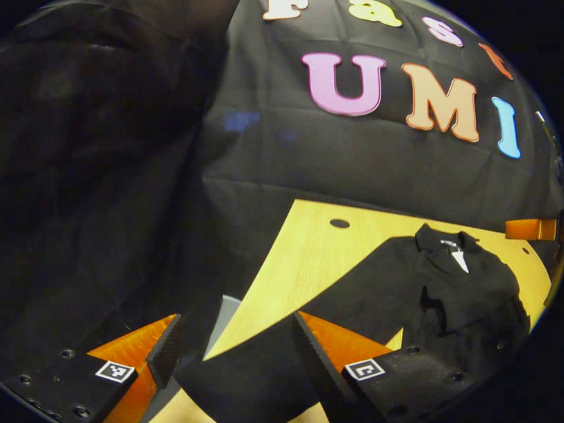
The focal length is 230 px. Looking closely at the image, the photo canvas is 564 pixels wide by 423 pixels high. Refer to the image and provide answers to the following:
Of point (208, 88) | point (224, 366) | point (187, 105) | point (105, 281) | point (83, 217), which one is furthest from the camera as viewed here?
point (208, 88)

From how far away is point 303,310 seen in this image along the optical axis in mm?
278

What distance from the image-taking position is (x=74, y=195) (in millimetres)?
238

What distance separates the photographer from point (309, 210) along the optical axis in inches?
24.18

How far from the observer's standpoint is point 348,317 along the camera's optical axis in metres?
0.27

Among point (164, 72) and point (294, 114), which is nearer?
point (164, 72)

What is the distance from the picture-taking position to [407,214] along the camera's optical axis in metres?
0.76

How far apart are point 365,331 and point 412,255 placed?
22.8 cm

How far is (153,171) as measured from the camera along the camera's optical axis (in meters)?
0.46

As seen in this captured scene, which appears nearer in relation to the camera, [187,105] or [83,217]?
[83,217]

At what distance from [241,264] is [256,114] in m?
0.78

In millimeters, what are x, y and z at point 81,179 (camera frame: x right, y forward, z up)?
(-324, 248, 65)

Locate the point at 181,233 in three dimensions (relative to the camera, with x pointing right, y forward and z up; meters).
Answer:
(-0.346, 0.704, -0.088)

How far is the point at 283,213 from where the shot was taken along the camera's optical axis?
886 millimetres

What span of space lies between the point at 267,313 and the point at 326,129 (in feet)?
2.30

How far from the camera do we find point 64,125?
0.18 meters

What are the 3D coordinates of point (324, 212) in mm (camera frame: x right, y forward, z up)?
(120, 609, -2)

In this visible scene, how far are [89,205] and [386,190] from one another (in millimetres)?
876

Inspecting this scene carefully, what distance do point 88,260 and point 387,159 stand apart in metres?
0.91

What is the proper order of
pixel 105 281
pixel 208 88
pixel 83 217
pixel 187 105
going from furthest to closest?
pixel 208 88
pixel 187 105
pixel 105 281
pixel 83 217

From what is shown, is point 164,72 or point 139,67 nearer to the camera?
point 139,67

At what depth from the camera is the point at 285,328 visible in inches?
9.55

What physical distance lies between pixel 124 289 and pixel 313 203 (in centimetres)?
57.8
